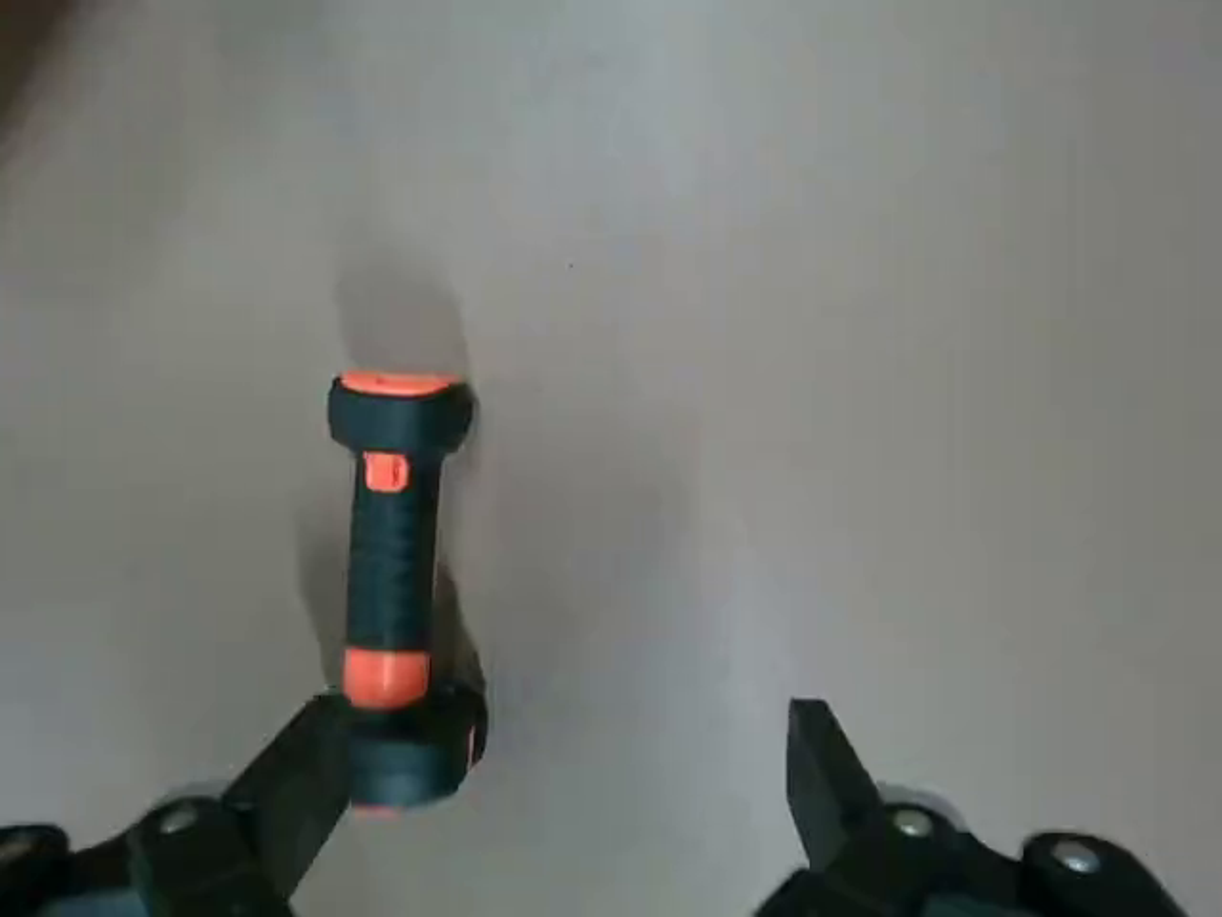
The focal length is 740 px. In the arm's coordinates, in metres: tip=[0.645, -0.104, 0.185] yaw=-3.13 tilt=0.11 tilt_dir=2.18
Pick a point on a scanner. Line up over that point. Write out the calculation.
Scanner: pixel (392, 572)
Where the gripper would land: (577, 494)
Offset right in the image: about -0.068 m
Offset up in the image: about -0.012 m
Image right, in the arm's axes = (cos(yaw), sin(yaw)) = (cos(-3.13), sin(-3.13)) = (-1.000, -0.012)
Image up, in the arm's axes = (-sin(yaw), cos(yaw)) = (0.012, -1.000)
Move = offset right * image right + offset up * image up = -0.068 * (-1.000, -0.012) + (-0.012) * (0.012, -1.000) = (0.068, 0.013) m
New position = tip + move = (0.645, -0.104) + (0.068, 0.013) = (0.713, -0.091) m
Length of the move = sqrt(0.068^2 + 0.013^2) = 0.069 m
Lined up before moving (within 0.02 m)? 0.069 >= 0.02, so no
